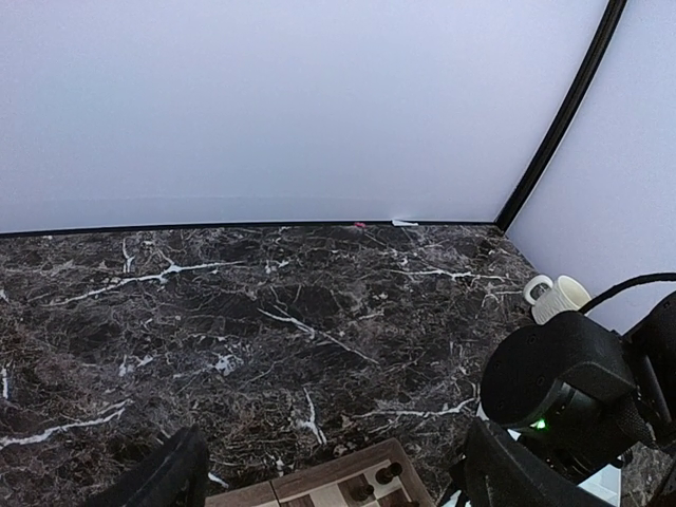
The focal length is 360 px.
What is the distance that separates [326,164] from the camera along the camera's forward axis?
0.60 m

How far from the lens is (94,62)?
34.6 centimetres

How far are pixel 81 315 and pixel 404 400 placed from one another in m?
0.41

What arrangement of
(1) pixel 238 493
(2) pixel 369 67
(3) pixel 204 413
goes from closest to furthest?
(1) pixel 238 493 < (3) pixel 204 413 < (2) pixel 369 67

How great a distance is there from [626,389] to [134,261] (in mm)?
539

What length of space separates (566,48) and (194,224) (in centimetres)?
83.3

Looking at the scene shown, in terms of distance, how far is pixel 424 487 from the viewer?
30.9 centimetres

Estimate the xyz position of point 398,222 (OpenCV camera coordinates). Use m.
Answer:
(0.147, -0.068, 0.752)

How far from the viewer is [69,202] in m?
0.46

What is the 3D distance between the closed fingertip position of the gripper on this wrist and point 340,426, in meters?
0.31

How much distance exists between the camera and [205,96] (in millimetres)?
442

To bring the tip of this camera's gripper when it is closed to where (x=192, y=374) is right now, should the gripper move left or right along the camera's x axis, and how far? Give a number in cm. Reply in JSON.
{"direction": "left", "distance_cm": 15.3}

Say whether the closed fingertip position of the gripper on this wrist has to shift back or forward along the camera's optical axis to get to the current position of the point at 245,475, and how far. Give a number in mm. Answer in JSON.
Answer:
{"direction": "forward", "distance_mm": 208}

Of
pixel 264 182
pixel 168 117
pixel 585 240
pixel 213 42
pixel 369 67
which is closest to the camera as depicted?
pixel 213 42

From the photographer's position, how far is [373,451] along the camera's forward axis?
1.083ft

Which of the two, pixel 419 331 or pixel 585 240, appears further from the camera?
pixel 585 240

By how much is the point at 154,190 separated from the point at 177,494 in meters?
0.51

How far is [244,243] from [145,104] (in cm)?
25.7

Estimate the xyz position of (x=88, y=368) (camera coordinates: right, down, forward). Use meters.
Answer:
(-0.266, 0.125, 0.327)

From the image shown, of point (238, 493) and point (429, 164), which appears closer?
point (238, 493)

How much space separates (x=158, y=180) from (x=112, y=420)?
348 millimetres

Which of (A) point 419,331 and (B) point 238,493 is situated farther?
(A) point 419,331

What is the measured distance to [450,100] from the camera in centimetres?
59.1

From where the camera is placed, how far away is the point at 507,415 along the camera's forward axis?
0.15m

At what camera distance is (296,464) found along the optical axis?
324mm

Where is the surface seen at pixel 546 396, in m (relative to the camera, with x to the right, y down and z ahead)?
(0.102, 0.066, 0.139)

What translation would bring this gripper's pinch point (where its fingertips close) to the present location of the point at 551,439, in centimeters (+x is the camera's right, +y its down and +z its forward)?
(11.8, 4.6, 6.0)
